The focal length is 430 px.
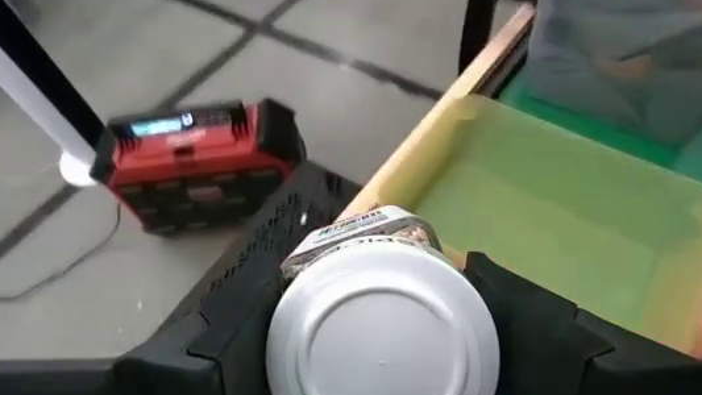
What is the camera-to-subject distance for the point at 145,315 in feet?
4.185

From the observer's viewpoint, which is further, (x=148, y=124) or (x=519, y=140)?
(x=148, y=124)

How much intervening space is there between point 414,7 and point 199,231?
4.538 ft

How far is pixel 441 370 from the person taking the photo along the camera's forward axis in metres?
0.084

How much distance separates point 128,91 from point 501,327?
2097mm

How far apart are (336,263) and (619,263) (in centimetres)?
29.9

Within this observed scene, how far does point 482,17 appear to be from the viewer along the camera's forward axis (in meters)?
0.501

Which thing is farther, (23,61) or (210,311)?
(23,61)

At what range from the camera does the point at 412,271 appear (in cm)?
8.7

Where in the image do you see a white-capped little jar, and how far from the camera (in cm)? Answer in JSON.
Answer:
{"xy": [379, 344], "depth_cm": 8.5}

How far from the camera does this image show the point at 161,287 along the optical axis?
1.323 meters

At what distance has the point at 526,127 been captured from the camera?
1.056 feet

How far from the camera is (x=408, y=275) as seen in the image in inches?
3.43

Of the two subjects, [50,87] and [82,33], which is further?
[82,33]

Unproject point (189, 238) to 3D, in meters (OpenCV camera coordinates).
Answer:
(-0.548, 0.140, 1.414)

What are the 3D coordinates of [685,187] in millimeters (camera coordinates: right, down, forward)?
(212, -6, 279)

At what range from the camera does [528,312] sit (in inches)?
3.00

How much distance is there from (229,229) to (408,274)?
4.502ft
